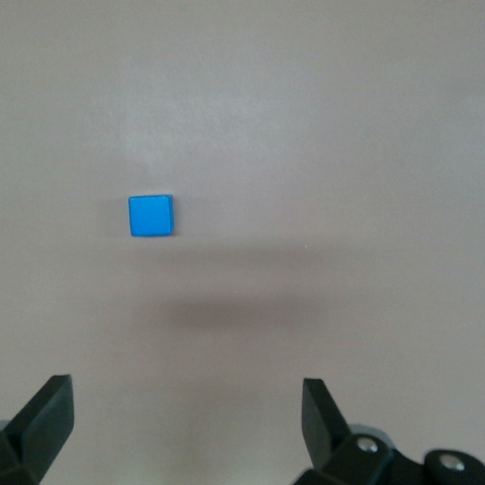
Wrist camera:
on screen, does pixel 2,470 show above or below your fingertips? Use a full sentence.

Pixel 2,470 appears below the fingertips in the shot.

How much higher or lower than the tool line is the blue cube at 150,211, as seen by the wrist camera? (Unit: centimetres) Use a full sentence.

In the eye-in-hand camera, the up/down gap between the gripper's aim and the blue cube at 150,211 is 6.2 cm up.

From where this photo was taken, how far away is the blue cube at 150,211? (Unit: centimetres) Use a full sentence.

The camera sees the blue cube at 150,211 at a depth of 48.5 cm.

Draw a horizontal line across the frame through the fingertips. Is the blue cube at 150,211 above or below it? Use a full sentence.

In the frame, the blue cube at 150,211 is above the fingertips.

